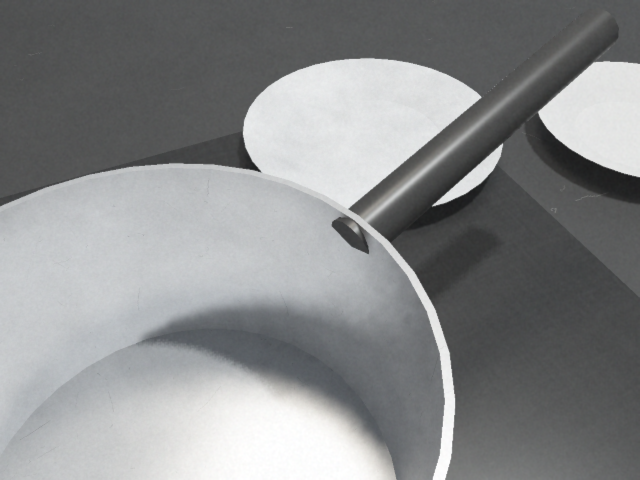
Prompt: I'm trying to figure out how much farther back the plate @ (355, 125) is than point (80, 229). Any idea?
(A) 7.9 in (B) 4.0 in
Response: A

Prompt: Of the two, point (444, 13) and point (269, 271), which is closest to the camera?
(A) point (269, 271) (B) point (444, 13)
Response: A

Prompt: Less than 5 in from the camera: is that where point (122, 467) is?
(A) Yes (B) No
Response: B

Prompt: What's the distance to point (125, 248) from the camera position?
(A) 4.7 in (B) 11.3 in (C) 7.2 in
Response: B

Prompt: Is point (15, 158) further back in the scene than point (287, 212)?
(A) No (B) Yes
Response: B

